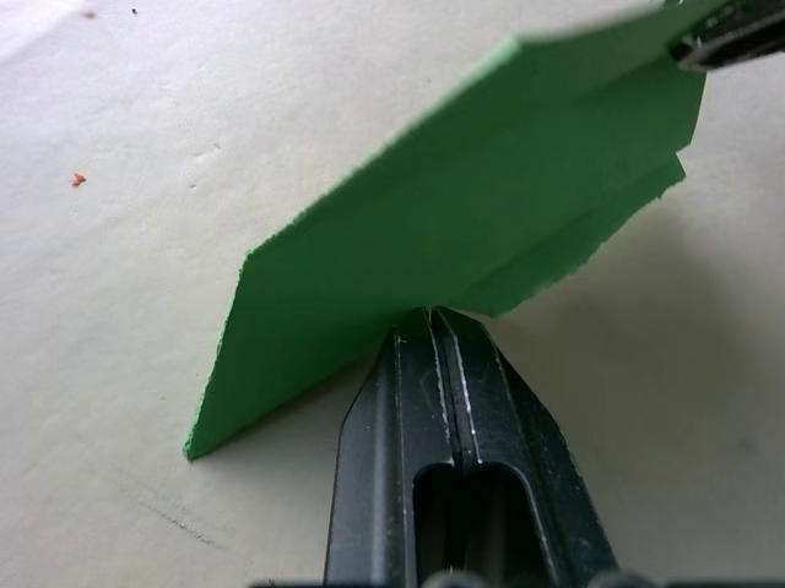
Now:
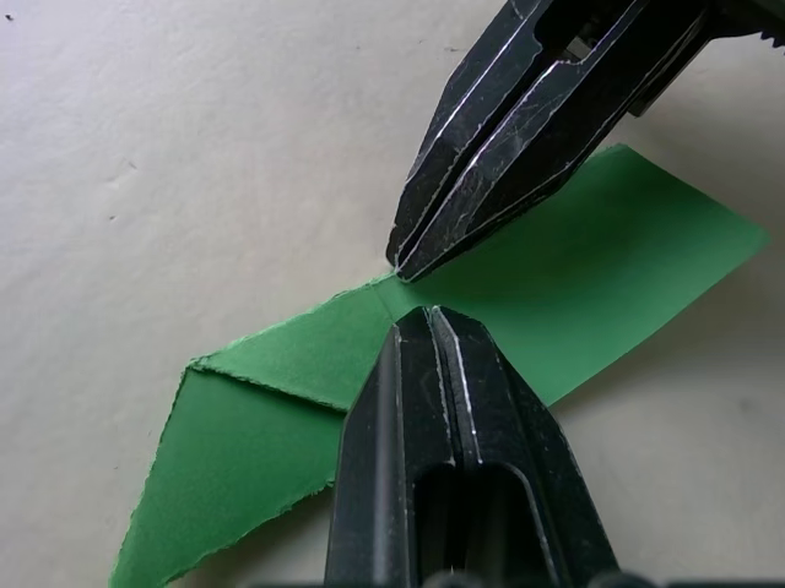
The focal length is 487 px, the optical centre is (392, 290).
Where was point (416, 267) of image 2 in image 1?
moved
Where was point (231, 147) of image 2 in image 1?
[305, 145]
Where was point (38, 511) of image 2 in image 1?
[89, 422]
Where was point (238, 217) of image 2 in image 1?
[303, 204]
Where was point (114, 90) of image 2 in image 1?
[212, 82]
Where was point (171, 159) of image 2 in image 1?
[251, 146]
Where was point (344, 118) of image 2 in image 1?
hidden
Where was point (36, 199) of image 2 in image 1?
[130, 160]
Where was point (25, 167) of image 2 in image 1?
[125, 133]
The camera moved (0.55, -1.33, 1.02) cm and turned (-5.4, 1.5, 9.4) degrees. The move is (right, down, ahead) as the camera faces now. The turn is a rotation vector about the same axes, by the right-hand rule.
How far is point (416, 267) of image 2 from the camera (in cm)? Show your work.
In image 1: it moved, so can't triangulate
Estimated depth ≈ 10.6 cm
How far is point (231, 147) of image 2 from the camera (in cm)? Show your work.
In image 1: (305, 145)
Lens distortion: small
Without the rotation = (305, 145) rotated by (5.4, -1.5, -9.4) degrees = (262, 111)
Parallax in y = 111 - 147 = -36 px
Pixels from centre = 111 - 290 = -179 px
Depth = (focal length * move down - pixels from centre * move ahead) / parallax = (487 * (-1.33) - (-179) * 1.02) / (-36) = (-647.71 - (-182.58)) / (-36) = -465.13 / (-36) = 12.9 cm
